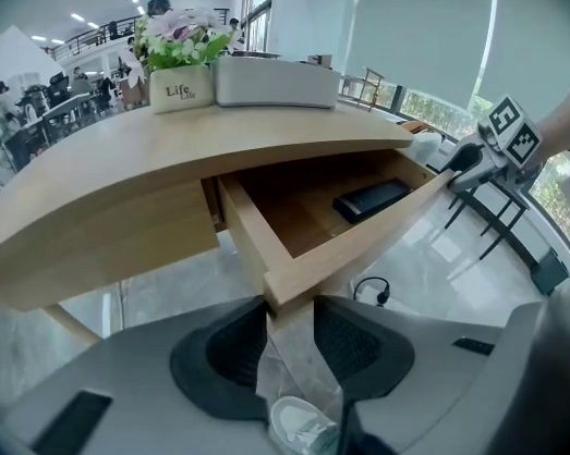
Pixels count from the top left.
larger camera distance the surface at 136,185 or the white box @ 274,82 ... the white box @ 274,82
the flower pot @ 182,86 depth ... 20.3 centimetres
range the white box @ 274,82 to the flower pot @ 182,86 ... 16.2 centimetres
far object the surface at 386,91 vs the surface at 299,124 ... the surface at 386,91
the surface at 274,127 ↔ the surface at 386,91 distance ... 262.1 centimetres
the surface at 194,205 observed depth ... 15.2 centimetres
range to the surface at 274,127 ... 15.8 centimetres
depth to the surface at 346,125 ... 20.8 centimetres
